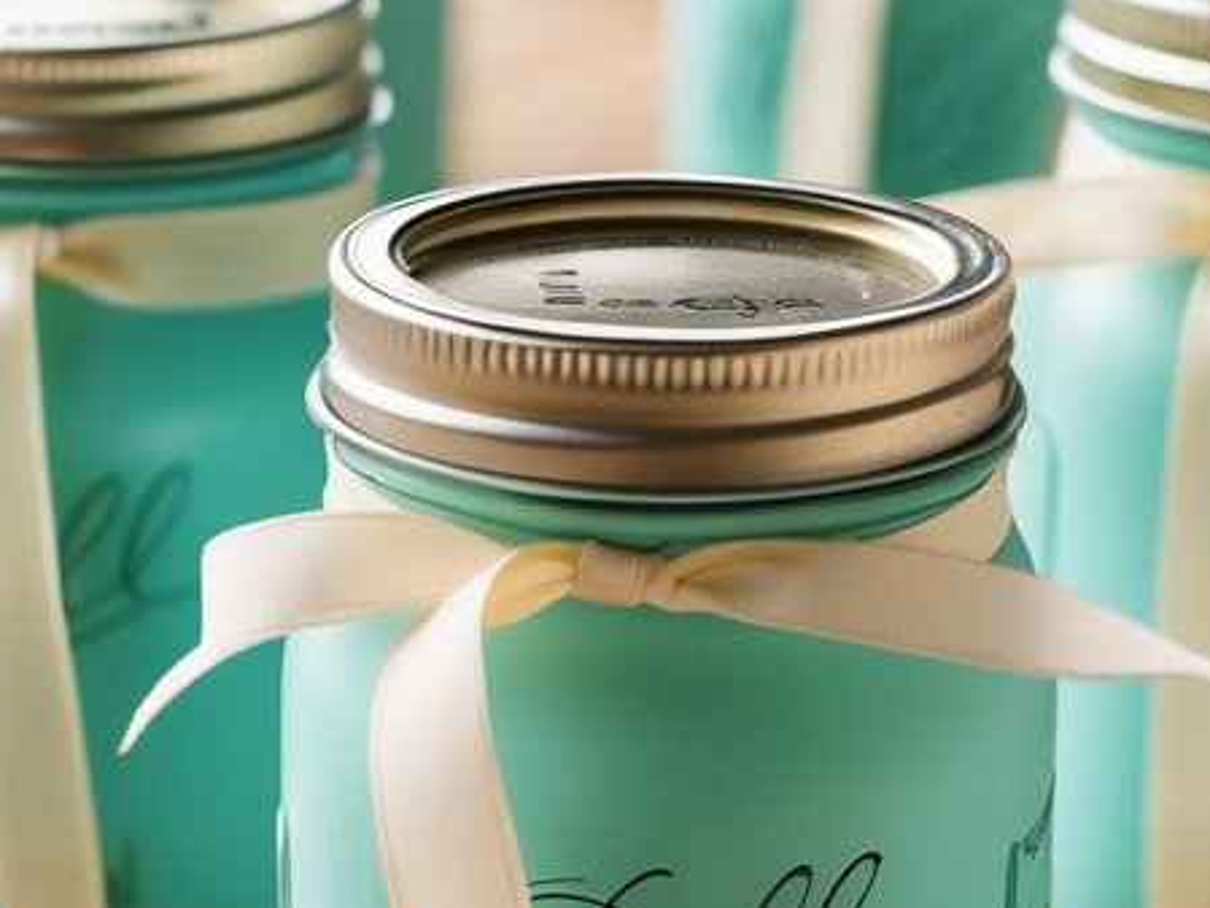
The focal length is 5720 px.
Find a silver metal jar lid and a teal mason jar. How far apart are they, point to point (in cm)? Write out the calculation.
Silver metal jar lid: at (664, 332), depth ≈ 56.8 cm
Teal mason jar: at (677, 868), depth ≈ 57.6 cm
Offset in the image plane ≈ 5.4 cm
Depth offset = 57.6 - 56.8 = 0.8 cm
Total distance = √(offset in the image plane² + depth offset²) = √(5.4² + 0.8²) = 5.5 cm
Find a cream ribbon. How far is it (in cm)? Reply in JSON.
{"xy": [494, 895], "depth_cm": 57.1}
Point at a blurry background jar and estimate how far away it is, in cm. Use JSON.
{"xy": [136, 413], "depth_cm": 67.4}
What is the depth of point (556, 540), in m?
0.572
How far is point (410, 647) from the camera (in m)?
0.572
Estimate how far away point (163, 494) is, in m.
0.675
